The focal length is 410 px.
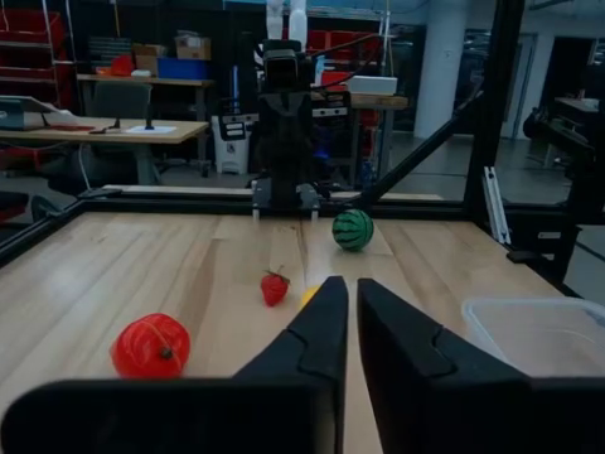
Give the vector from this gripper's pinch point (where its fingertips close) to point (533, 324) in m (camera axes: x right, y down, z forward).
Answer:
(0.177, 0.060, 0.219)

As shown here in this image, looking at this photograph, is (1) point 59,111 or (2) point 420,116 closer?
(1) point 59,111

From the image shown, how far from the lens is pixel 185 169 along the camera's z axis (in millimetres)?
3594

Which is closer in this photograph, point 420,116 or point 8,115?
point 8,115

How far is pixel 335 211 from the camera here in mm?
766

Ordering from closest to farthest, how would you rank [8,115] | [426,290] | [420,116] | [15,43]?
1. [426,290]
2. [8,115]
3. [15,43]
4. [420,116]

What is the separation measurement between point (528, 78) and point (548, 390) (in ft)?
17.785

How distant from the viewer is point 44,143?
185.5 cm

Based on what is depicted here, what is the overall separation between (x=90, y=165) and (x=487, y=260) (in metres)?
2.201

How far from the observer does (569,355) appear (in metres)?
0.326

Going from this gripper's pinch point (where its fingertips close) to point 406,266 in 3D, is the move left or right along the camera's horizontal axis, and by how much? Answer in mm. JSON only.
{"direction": "right", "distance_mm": 135}

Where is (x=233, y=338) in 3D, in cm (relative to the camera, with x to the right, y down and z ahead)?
(-6.8, 11.1, 40.6)

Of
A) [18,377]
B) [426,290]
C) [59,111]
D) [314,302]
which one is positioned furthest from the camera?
[59,111]

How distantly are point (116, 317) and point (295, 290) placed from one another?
0.657ft

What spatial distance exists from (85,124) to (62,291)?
1.952m

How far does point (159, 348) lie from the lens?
323mm

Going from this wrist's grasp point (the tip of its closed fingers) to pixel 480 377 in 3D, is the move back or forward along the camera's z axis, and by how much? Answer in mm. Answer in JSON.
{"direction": "back", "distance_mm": 52}

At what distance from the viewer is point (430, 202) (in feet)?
2.663

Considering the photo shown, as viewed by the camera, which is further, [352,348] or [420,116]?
[420,116]

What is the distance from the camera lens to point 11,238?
0.567 metres

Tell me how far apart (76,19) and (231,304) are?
4.092 m

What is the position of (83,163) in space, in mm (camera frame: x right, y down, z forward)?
(-1183, -344, 2241)

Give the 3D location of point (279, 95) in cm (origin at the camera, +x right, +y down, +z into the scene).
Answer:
(-3.1, -17.6, 54.9)

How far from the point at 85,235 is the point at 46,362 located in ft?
1.039

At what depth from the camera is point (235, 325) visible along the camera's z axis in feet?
1.402

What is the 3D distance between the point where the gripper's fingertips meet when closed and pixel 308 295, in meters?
0.315

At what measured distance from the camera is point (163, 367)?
1.053 feet
